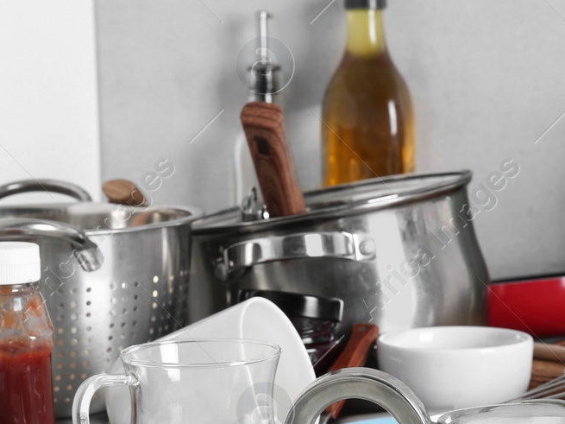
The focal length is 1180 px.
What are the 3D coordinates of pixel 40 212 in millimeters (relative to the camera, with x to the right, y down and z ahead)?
(-203, 0, 1039)

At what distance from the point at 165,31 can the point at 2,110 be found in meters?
0.26

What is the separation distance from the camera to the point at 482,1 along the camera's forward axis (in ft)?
4.22

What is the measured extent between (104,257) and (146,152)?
1.79 feet

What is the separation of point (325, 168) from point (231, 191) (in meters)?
0.15

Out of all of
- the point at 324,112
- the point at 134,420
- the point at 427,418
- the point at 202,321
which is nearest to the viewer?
the point at 427,418

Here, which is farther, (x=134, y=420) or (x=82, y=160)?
(x=82, y=160)

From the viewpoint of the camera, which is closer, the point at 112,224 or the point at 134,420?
the point at 134,420

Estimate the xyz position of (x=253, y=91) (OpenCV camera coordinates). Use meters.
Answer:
(-0.03, -0.14, 1.35)

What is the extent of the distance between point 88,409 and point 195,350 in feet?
0.26

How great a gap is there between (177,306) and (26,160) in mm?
373

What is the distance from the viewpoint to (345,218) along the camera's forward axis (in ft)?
3.10

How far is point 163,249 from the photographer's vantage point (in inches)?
36.7

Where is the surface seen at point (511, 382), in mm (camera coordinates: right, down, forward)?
(173, 129, 882)

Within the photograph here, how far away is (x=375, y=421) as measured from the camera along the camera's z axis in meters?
0.82

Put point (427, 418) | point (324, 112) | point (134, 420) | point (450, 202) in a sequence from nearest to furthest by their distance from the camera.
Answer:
point (427, 418) < point (134, 420) < point (450, 202) < point (324, 112)

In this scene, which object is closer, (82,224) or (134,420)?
(134,420)

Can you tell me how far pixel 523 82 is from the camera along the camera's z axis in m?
1.28

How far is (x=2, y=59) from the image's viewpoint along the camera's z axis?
1.22 m

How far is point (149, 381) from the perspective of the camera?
69cm

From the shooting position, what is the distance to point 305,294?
3.15 feet

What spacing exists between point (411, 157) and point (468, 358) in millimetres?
455

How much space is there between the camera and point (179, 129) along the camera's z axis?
141 centimetres
